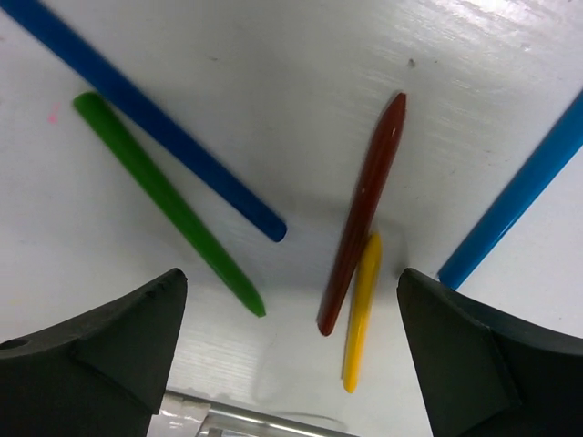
Input: Say the depth of pixel (538,77). Answer in centimeters.
Output: 9.7cm.
Input: Length of the straight line joining pixel (429,258) and pixel (14,254)? Answer in centimeters.
Output: 18.2cm.
Input: For this image, determine the depth of pixel (529,146). Answer in centimeters.
Output: 11.0cm.
Input: How far away does pixel (37,346) sit from the point where this was shot? Answer in centimeters.
Output: 7.2cm.
Input: How far does the camera sit from pixel (31,205)? Answer in centimeters.
Output: 14.1cm.
Input: Estimate how far from the lens pixel (488,240) is. Answer in centimeters.
Output: 13.0cm.
Input: How far away does pixel (14,254) sit from the point where this was shot? Answer in centimeters.
Output: 16.1cm.
